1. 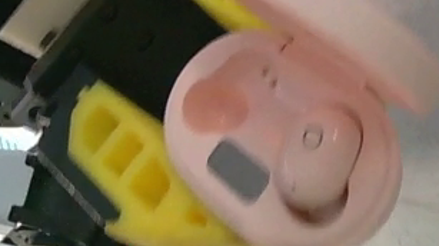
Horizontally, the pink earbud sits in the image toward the right.
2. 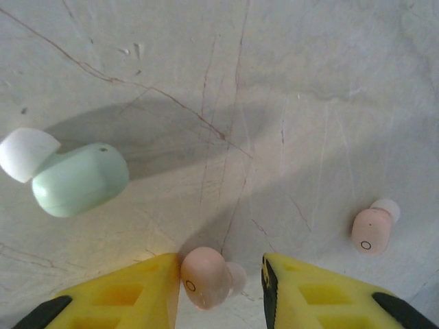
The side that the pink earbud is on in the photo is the right.
